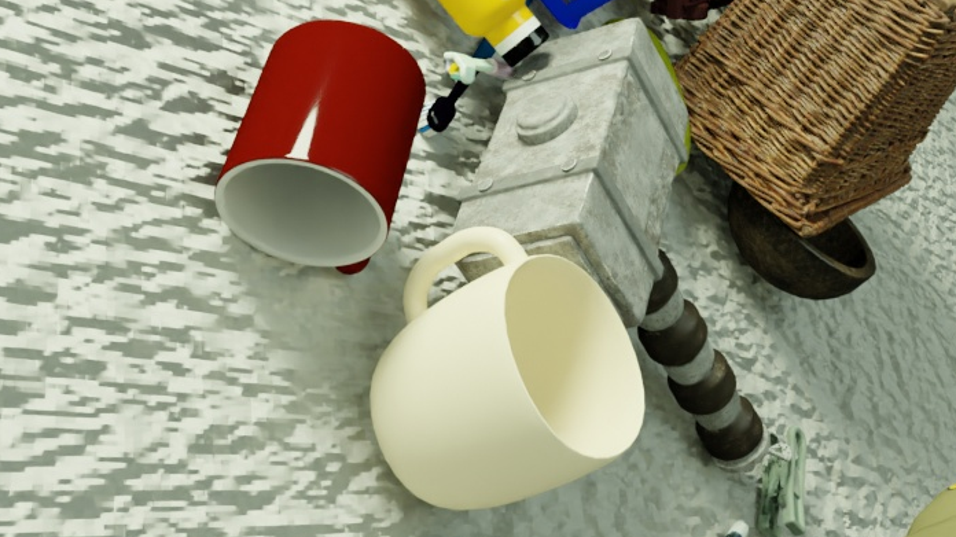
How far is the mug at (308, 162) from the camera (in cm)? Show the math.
Endpoints: (364, 25), (284, 260)
Actual size ≈ 11.1 cm
Size in the image = √((364 - 284)² + (260 - 25)²) = 248 px
Focal length ≈ 1260 px
Depth = focal length · actual size / size in the image = 1260 · 11.1 / 248 = 56.4 cm
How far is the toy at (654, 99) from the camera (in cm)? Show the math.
Endpoints: (616, 20), (686, 168)
Actual size ≈ 10.8 cm
Size in the image = √((686 - 616)² + (168 - 20)²) = 164 px
Depth = focal length · actual size / size in the image = 1260 · 10.8 / 164 = 83.0 cm
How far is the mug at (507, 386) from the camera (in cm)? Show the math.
Endpoints: (488, 226), (488, 509)
Actual size ≈ 12.7 cm
Size in the image = 509 - 226 = 283 px
Depth = focal length · actual size / size in the image = 1260 · 12.7 / 283 = 56.5 cm
